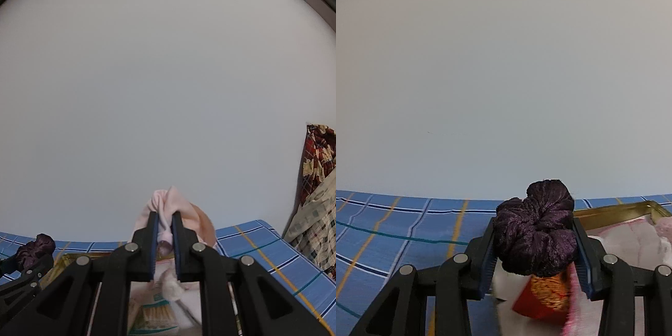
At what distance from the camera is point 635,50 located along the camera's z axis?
225 millimetres

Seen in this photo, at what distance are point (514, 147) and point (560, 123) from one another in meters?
0.083

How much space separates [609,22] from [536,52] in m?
0.143

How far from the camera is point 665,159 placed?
0.317 metres

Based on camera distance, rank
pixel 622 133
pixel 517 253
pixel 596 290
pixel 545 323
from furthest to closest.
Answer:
pixel 622 133
pixel 545 323
pixel 517 253
pixel 596 290

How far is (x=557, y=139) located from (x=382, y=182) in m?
0.340

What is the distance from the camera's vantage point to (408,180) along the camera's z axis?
0.322 meters

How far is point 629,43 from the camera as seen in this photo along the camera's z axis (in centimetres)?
22.1

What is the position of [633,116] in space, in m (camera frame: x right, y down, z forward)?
(0.232, -0.097, 0.279)

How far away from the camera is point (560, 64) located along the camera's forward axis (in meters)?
0.248

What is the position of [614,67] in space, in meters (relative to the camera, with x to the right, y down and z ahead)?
(0.175, -0.172, 0.244)

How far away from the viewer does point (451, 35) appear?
230mm

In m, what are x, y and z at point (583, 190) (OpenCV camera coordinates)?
(0.152, 0.044, 0.340)

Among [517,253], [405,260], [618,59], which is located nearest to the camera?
[517,253]

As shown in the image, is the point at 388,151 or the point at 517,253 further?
the point at 388,151

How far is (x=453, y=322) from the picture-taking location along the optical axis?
4.5 cm

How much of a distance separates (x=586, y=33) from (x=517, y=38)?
0.109 meters

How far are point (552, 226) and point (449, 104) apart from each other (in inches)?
9.72

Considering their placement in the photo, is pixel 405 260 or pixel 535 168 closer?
pixel 405 260

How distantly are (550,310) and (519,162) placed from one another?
9.16 inches

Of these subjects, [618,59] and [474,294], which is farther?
[618,59]

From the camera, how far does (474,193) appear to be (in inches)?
13.13

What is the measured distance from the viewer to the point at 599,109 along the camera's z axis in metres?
0.276
